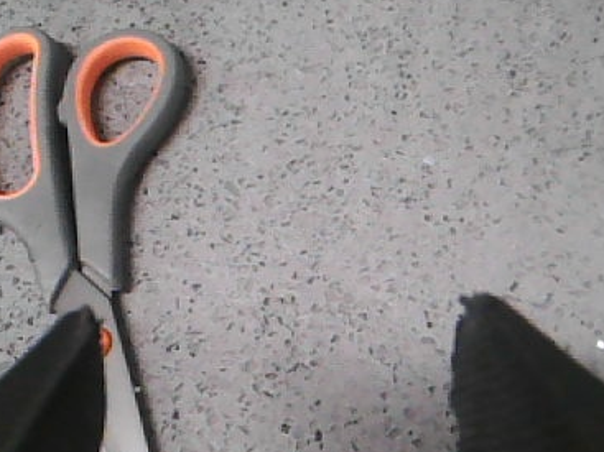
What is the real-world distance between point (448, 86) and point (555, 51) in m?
0.037

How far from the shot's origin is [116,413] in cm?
22.7

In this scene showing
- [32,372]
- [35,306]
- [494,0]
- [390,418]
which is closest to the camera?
[32,372]

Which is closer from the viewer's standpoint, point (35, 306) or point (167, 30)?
point (35, 306)

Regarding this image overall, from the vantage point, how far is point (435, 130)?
0.838ft

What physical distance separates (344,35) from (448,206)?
2.93 inches

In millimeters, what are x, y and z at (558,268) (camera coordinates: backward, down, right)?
(-232, 12, 72)

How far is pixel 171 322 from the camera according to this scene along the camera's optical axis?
0.785ft

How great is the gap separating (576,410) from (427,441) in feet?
0.452

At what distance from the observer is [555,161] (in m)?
0.246

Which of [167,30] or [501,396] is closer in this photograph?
[501,396]

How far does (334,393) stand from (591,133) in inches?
4.37

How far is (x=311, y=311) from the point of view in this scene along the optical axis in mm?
236

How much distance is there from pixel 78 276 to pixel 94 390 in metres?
0.143

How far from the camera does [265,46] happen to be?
278 millimetres

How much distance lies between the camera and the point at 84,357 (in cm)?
10.1

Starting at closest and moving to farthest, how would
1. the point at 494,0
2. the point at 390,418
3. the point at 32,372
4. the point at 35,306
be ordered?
the point at 32,372 < the point at 390,418 < the point at 35,306 < the point at 494,0

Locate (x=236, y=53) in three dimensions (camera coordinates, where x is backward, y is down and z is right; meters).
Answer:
(-0.279, -0.061, -0.023)

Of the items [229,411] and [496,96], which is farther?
[496,96]

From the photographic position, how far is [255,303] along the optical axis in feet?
0.783

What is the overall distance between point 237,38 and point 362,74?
4.8 cm

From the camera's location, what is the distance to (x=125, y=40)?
0.891ft

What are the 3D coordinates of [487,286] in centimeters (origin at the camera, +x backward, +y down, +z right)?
(-23.2, 1.7, 5.2)
